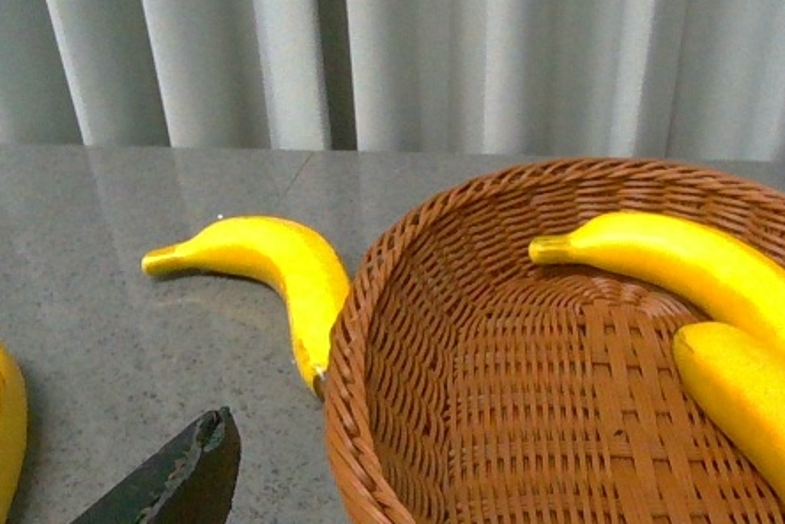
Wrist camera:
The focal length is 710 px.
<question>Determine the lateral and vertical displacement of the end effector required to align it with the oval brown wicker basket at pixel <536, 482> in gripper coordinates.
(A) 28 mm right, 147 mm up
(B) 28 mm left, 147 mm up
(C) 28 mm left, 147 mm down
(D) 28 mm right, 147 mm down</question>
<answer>(D)</answer>
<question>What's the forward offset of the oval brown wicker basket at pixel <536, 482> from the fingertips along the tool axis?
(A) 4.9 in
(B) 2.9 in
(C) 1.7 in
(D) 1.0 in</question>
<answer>(A)</answer>
